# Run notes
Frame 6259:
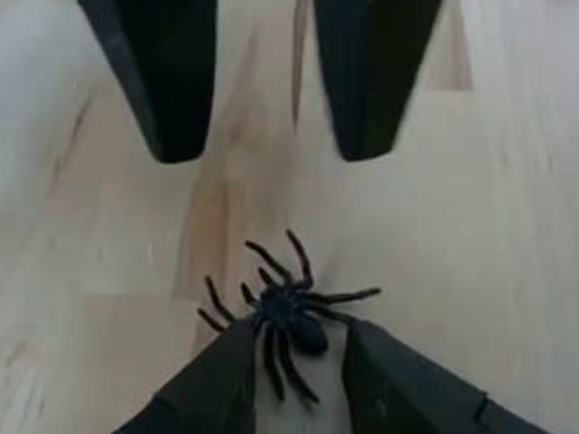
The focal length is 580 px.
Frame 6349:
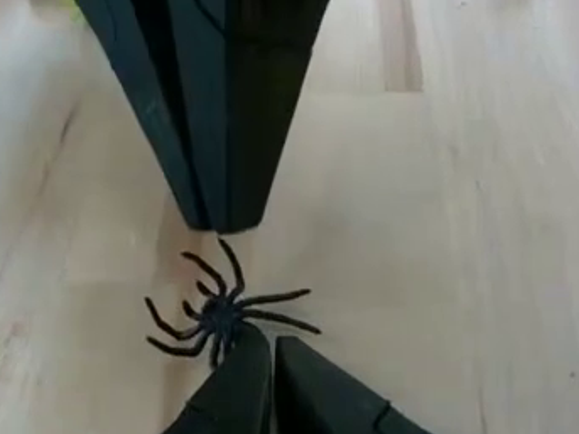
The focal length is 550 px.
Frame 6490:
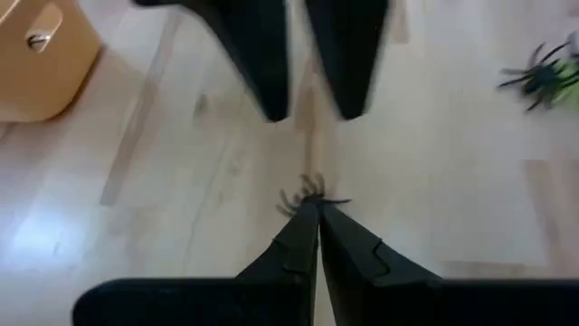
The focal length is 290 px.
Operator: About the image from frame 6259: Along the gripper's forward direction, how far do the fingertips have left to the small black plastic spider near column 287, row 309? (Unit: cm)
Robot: 0.6 cm
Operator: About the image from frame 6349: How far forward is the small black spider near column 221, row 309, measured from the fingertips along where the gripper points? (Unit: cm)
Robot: 1.1 cm
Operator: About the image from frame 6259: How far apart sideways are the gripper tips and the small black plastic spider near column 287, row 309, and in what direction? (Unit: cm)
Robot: Left by 0.3 cm
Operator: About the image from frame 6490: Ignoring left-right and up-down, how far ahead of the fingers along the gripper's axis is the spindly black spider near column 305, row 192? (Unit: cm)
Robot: 3.7 cm
